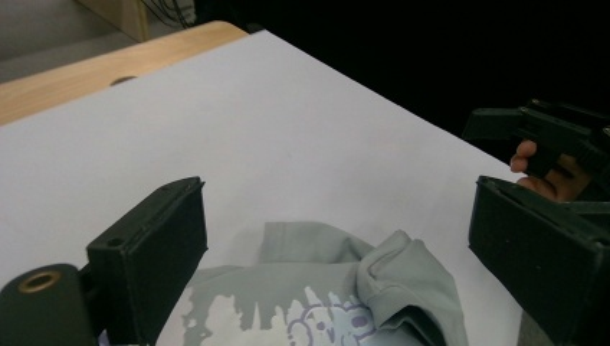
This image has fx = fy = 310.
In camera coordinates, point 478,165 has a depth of 17 in.
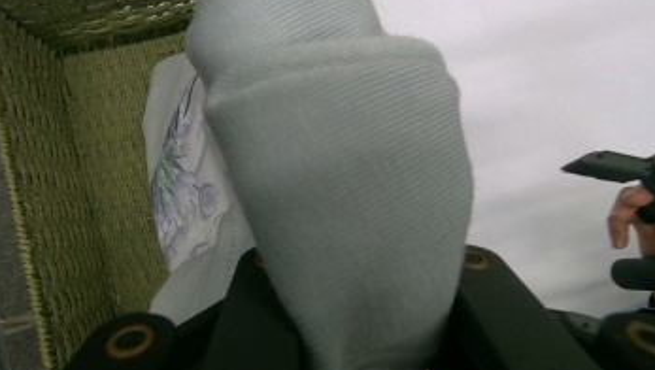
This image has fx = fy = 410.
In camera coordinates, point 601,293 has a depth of 17 in.
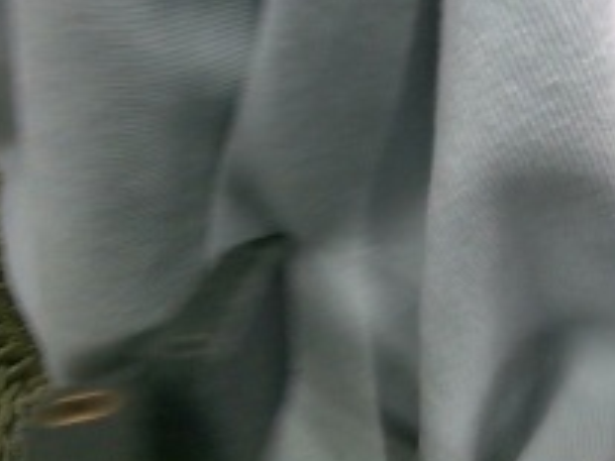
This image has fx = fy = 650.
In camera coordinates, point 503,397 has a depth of 3 in.
